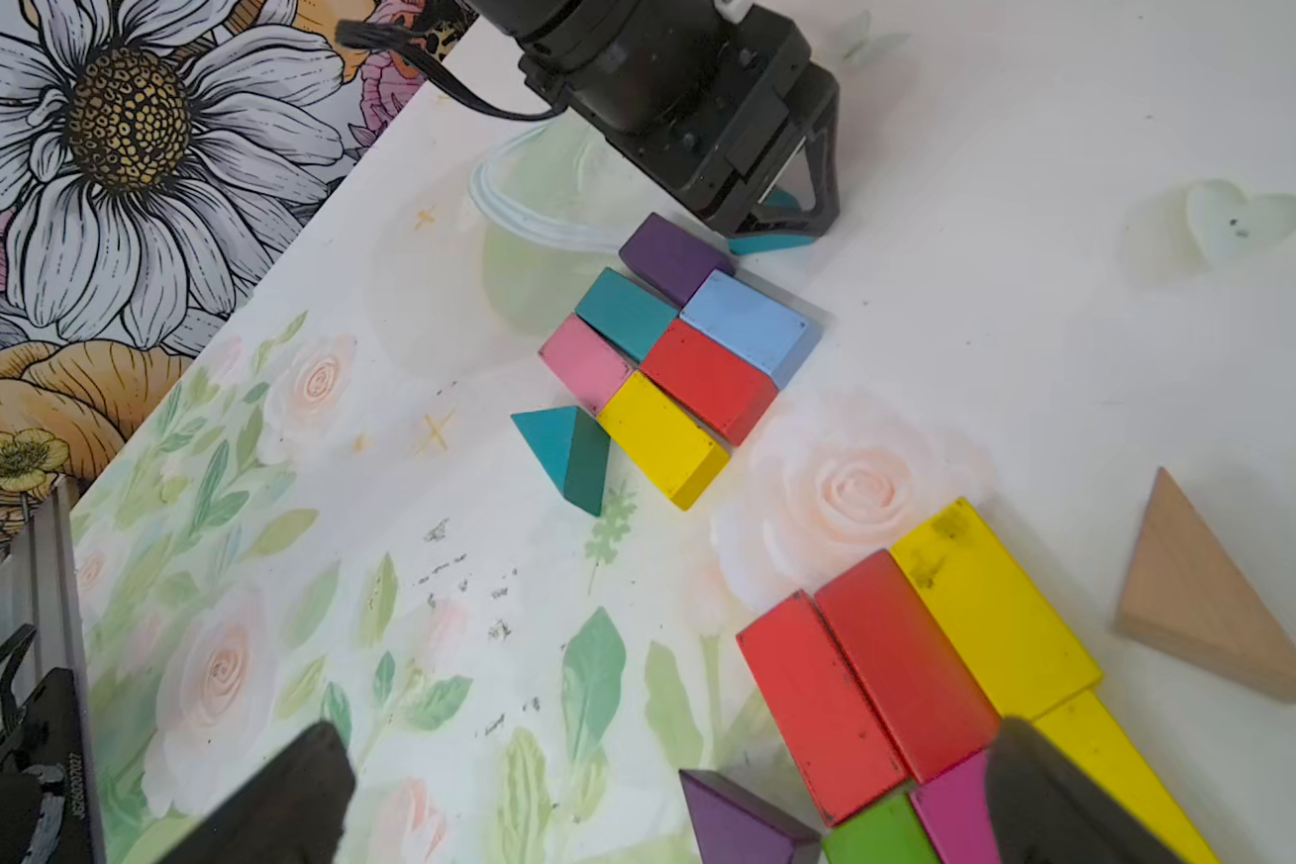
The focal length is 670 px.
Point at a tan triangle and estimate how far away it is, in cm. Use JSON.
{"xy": [1192, 611], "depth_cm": 16.9}
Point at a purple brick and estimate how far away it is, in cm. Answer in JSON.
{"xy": [664, 252], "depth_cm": 33.1}
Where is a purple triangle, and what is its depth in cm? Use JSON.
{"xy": [756, 846], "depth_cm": 19.1}
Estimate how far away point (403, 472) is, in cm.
37.5
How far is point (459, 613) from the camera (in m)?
0.31
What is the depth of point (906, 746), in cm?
19.6
